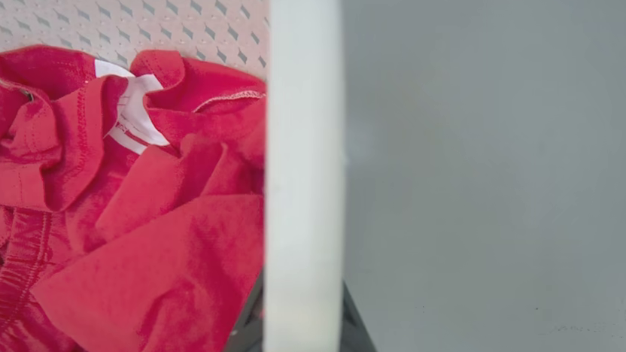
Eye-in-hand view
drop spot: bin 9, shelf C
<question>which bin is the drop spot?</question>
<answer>bin 9</answer>
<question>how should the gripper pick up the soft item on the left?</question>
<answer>Pinch a raised fold of the fabric and lift slowly so it doesn't snag on the white edge.</answer>
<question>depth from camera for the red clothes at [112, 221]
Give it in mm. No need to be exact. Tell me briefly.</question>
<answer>156 millimetres from the camera.</answer>
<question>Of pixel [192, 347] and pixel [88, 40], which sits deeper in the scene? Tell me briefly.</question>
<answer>pixel [88, 40]</answer>
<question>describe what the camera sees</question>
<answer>Crumpled red clothing sits in a light perforated container on the left, with a blurry white edge down the middle, a plain grey surface on the right and dark gripper parts at the bottom.</answer>
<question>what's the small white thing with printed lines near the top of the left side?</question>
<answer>It looks like a fabric label sewn into the garment.</answer>
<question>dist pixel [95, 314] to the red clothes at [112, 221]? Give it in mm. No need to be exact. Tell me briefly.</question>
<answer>About 40 millimetres apart.</answer>
